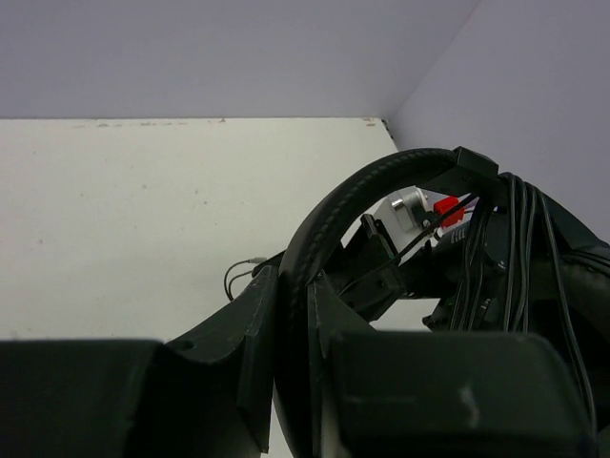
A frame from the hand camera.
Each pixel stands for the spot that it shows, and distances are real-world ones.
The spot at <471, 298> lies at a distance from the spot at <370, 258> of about 15.1 centimetres.
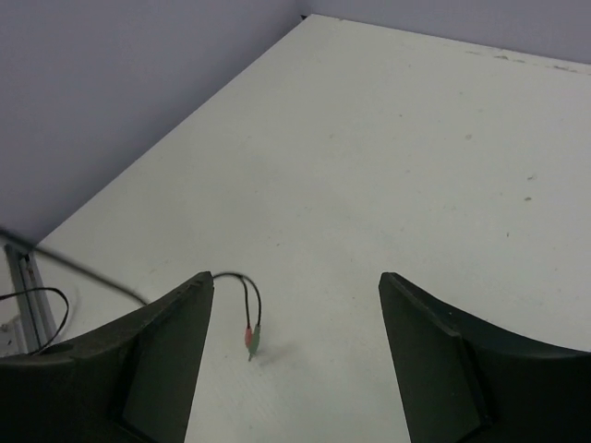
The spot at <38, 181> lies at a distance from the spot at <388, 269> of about 60.5 centimetres.
